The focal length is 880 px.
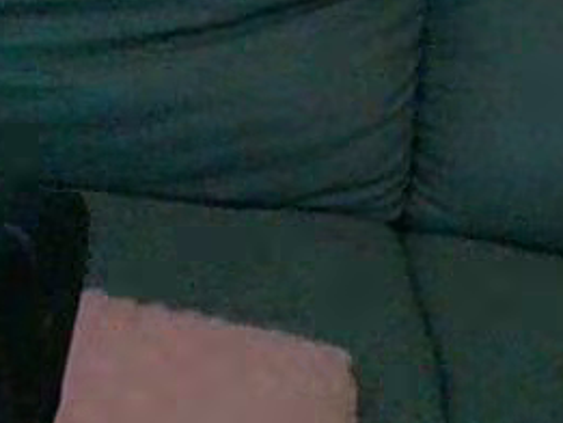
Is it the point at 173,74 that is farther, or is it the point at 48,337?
the point at 173,74

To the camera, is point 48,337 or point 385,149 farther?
point 385,149

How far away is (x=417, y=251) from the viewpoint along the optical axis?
58.9cm

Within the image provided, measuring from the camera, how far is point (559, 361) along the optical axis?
1.617 ft

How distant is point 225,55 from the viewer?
564 mm

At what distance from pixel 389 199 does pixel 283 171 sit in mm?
80

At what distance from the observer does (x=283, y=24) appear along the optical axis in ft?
1.868

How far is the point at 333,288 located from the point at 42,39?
23.6 cm

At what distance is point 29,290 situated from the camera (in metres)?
0.082

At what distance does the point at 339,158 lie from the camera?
0.599m

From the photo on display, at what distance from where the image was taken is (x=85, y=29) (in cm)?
54.3

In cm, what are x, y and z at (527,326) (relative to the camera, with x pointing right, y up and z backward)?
(14.7, -6.8, -51.9)

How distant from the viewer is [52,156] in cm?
56.5

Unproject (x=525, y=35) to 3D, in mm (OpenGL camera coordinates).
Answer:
(168, 121, -583)

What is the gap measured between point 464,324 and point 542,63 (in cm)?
19.4

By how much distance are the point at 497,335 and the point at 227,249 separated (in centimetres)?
16.9

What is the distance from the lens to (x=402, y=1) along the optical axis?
23.32 inches

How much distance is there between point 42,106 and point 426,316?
27.2 centimetres

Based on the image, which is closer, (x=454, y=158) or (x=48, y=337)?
(x=48, y=337)

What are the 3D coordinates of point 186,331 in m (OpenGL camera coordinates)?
(-0.038, -0.048, -0.357)

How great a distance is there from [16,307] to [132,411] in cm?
23.6
